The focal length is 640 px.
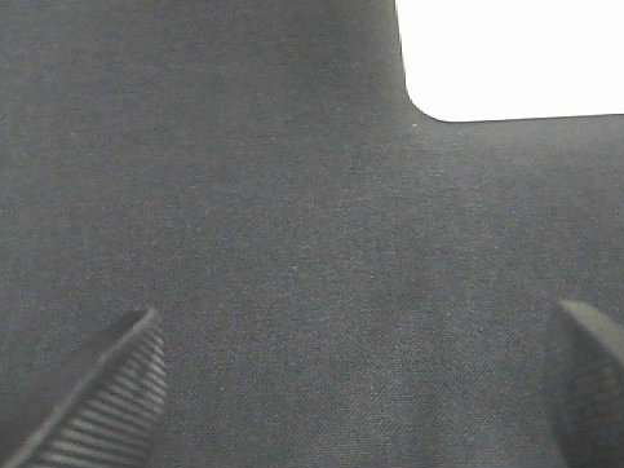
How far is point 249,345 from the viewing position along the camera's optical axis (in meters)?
0.370

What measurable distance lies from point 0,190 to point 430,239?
0.278 metres

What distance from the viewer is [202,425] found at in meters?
0.351

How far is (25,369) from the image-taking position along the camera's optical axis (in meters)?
0.371

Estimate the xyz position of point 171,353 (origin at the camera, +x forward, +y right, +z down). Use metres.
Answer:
(0.371, -0.077, 0.066)

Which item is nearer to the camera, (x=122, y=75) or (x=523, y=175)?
(x=523, y=175)

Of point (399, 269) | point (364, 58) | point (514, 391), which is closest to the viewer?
point (514, 391)

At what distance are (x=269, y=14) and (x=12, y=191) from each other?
0.227m

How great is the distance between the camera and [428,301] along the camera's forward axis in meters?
0.377

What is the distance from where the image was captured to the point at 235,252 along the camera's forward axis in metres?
0.400

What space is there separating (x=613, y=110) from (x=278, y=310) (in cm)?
26.4

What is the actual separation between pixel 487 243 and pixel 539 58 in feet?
0.382

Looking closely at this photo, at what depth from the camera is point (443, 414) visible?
0.345 metres

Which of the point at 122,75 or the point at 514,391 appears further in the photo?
the point at 122,75

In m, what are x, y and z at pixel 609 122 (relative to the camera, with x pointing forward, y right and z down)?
(0.434, 0.206, -0.077)

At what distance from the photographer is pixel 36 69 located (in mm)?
486

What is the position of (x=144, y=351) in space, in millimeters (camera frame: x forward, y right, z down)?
(112, -28, 19)

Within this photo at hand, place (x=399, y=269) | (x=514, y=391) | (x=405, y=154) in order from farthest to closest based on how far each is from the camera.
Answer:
1. (x=405, y=154)
2. (x=399, y=269)
3. (x=514, y=391)

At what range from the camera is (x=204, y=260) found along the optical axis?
0.399m

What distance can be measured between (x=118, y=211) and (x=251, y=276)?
0.325 feet

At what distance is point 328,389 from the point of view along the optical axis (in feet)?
1.166

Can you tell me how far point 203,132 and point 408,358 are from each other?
0.208 meters
